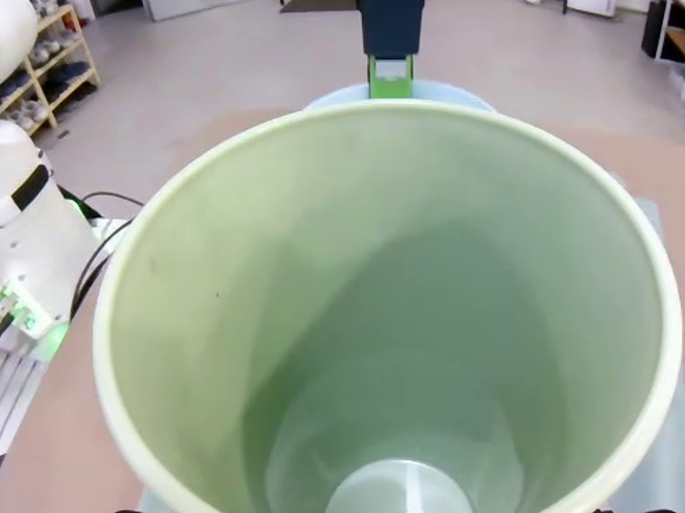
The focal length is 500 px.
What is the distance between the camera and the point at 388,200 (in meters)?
0.12

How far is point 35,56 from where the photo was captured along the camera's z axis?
93.62 inches

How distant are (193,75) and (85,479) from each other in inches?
111.07

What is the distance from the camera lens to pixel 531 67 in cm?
240.6

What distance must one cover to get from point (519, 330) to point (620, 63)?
2.99m

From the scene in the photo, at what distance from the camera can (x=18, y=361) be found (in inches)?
21.78

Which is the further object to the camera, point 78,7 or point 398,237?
point 78,7

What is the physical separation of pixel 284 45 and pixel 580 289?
3.06m

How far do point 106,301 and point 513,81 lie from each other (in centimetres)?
255.5

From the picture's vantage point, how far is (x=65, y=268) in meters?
0.55

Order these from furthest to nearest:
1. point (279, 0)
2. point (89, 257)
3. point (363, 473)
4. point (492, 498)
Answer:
point (279, 0) → point (89, 257) → point (363, 473) → point (492, 498)

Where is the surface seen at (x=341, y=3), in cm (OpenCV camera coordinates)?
(-3.6, -178.9, 326.1)

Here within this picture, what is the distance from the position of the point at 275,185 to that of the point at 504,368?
78mm

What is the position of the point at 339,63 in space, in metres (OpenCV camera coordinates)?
(-0.033, -1.045, 2.591)

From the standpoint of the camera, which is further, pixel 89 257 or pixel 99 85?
pixel 99 85

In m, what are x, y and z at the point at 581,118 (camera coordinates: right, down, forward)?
(1.060, -0.643, 2.038)

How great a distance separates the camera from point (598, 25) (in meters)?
2.81

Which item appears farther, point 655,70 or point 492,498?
point 655,70

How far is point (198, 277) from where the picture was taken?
10.8 cm

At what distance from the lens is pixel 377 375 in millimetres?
153

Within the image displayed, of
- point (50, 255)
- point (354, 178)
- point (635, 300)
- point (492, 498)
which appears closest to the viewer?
point (635, 300)

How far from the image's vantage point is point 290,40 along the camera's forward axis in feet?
9.51

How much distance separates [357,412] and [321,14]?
3453 mm
